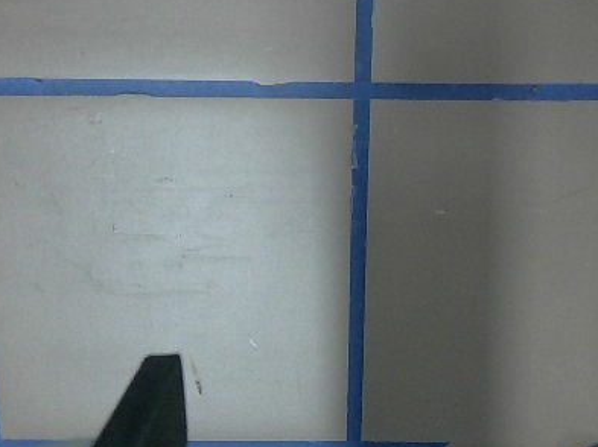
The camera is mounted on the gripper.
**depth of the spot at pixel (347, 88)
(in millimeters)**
It's 419 millimeters away.

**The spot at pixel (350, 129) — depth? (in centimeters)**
The spot at pixel (350, 129) sits about 42.5 centimeters away.

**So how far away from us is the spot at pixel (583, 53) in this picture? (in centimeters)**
I'd say 40.4 centimeters.

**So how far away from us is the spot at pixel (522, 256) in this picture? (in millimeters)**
It's 442 millimeters away.

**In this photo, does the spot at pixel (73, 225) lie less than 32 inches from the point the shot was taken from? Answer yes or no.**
yes

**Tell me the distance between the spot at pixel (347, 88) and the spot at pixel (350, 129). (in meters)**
Roughly 0.025 meters in a straight line.

